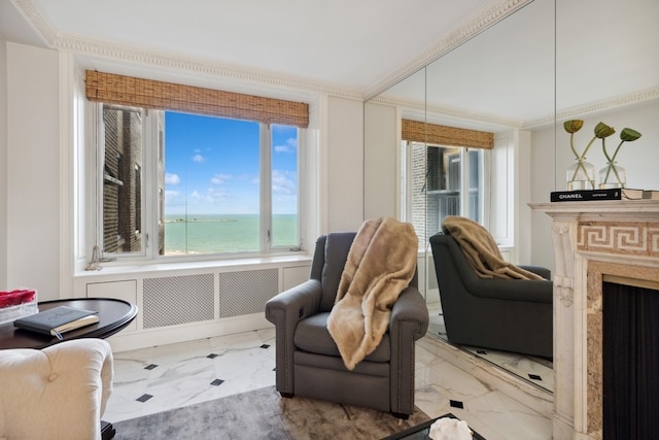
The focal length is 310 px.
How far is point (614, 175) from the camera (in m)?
1.453
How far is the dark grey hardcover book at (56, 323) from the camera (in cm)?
141.4
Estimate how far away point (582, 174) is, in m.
1.536
